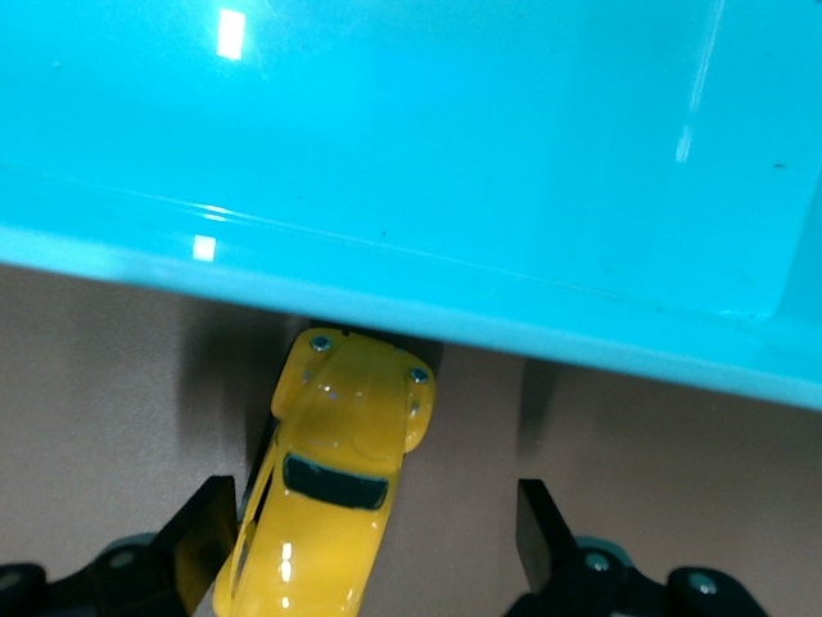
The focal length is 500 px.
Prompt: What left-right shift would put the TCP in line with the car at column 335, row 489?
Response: Left by 1.1 centimetres

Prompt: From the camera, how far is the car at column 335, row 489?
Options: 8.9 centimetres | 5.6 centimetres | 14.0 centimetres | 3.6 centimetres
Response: 14.0 centimetres

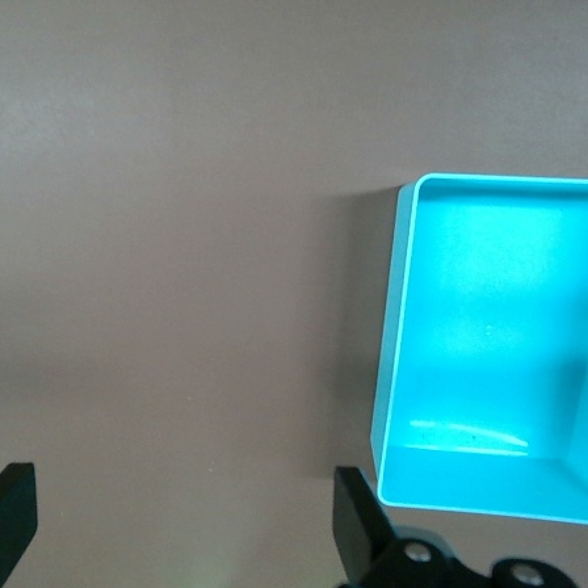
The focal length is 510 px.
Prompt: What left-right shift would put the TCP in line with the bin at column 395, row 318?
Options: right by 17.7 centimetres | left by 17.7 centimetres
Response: right by 17.7 centimetres

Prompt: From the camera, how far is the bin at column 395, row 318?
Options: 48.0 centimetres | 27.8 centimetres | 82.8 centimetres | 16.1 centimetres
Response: 48.0 centimetres

